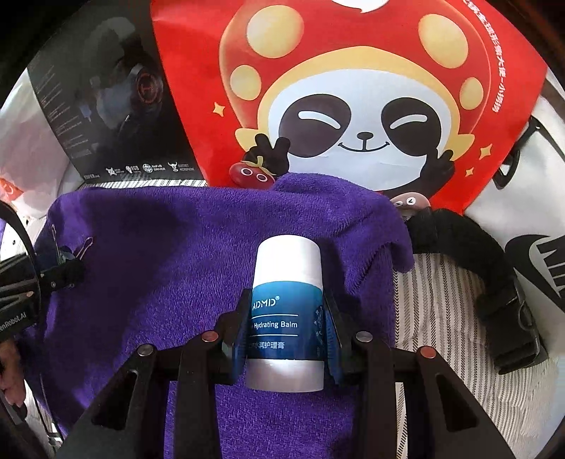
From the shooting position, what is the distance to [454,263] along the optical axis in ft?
0.456

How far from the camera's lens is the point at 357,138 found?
0.105 metres

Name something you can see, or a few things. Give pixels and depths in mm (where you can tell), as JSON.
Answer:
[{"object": "red panda paper bag", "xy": [353, 88], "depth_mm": 82}, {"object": "black strap", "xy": [477, 268]}]

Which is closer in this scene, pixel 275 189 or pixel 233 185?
pixel 275 189

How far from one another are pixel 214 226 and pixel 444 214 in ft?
0.537

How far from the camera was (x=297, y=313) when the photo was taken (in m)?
0.087

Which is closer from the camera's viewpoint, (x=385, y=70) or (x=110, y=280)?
(x=385, y=70)

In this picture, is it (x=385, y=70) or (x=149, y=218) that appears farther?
(x=149, y=218)

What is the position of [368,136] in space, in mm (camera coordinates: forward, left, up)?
(102, -44, 56)

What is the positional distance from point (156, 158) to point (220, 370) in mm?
181

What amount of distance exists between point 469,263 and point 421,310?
0.215 feet

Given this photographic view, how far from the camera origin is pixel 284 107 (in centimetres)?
9.7

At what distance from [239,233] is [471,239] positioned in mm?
176

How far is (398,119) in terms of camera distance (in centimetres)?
9.0

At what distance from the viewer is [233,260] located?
0.137 m

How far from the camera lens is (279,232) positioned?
5.15 inches

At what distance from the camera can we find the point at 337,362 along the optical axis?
0.219 feet

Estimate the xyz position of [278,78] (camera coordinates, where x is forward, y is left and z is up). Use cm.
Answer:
(8.4, 0.4, 7.8)
